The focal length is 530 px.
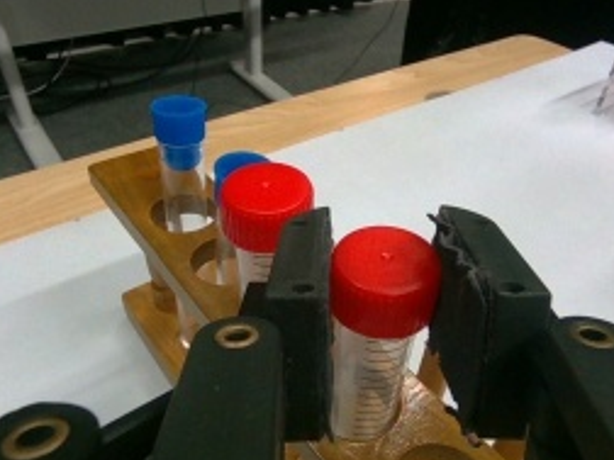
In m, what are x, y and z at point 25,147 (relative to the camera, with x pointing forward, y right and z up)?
(1.490, -0.771, 0.227)

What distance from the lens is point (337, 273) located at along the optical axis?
0.092 metres

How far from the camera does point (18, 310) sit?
0.259 metres

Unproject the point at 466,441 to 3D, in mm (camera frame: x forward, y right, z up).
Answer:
(122, 38, -50)

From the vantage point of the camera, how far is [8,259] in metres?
0.287

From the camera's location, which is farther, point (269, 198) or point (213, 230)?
point (213, 230)

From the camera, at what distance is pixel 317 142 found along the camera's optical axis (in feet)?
1.294

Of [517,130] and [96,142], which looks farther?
[96,142]

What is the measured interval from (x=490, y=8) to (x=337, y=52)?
2.777 feet

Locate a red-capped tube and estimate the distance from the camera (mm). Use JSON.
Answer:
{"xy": [378, 320], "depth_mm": 89}

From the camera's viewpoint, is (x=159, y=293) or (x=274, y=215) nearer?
(x=274, y=215)

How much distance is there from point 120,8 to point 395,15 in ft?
4.757

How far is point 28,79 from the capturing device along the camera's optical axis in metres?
1.812

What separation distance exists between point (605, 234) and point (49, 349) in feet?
1.044

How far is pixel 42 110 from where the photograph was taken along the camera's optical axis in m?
1.690

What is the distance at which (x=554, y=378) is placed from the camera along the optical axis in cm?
6.6

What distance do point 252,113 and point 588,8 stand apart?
0.999 meters

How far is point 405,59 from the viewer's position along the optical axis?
1.617 meters
